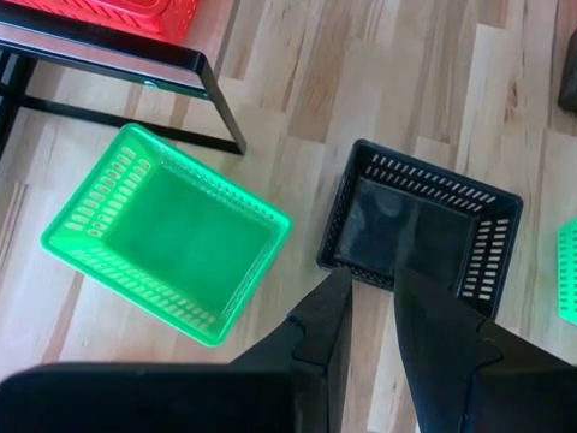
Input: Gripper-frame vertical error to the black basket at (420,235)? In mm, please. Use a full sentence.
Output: The gripper's vertical error to the black basket at (420,235), expressed in its own frame, is 87 mm down.
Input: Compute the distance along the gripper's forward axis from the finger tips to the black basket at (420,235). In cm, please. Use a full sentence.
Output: Moving straight along its axis, the tool tip reaches the level of the black basket at (420,235) after 25.3 cm.
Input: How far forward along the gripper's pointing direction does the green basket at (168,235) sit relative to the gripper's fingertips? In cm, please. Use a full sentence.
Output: Counting only the direction the gripper points, the green basket at (168,235) is ahead of the jaw tips by 22.4 cm.
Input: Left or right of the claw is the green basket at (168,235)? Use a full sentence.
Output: Relative to the end effector, the green basket at (168,235) falls on the left.
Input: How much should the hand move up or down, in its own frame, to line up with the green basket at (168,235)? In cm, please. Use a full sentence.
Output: The up/down move of the end effector in its own frame that lines it up with the green basket at (168,235) is 7.5 cm down.
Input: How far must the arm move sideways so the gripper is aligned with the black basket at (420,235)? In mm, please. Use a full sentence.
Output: The TCP must translate sideways to align with the black basket at (420,235), by 62 mm to the right.
